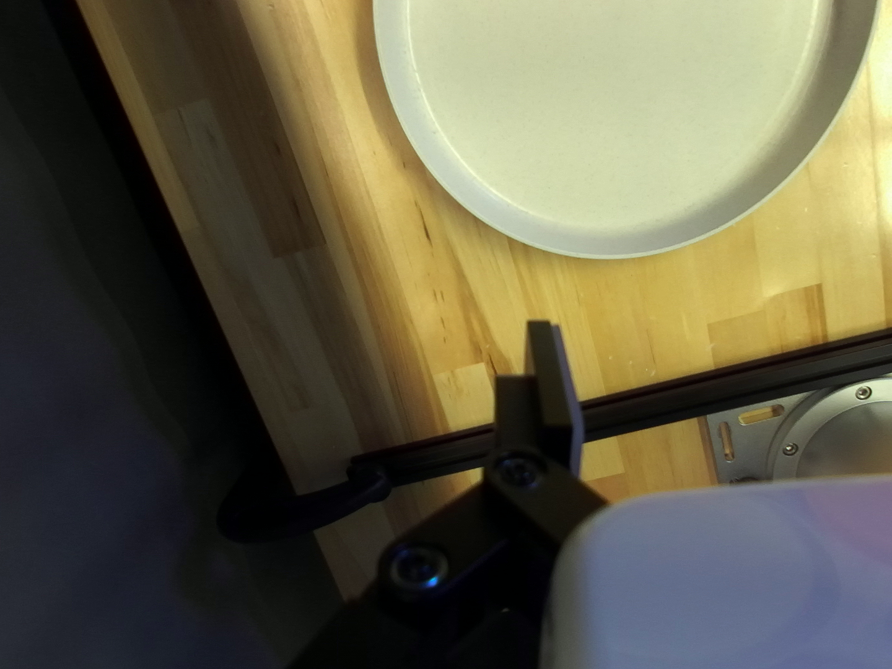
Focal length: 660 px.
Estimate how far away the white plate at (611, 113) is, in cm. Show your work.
True span ≈ 22.5 cm
Opposite edges: (404, 129), (829, 129)
Apparent span = 829 - 404 = 425 px
Distance from the camera = focal length · true span / apparent span = 660 · 22.5 / 425 = 34.9 cm
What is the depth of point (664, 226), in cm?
37.7
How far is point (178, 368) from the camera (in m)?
0.477
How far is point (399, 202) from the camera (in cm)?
38.5
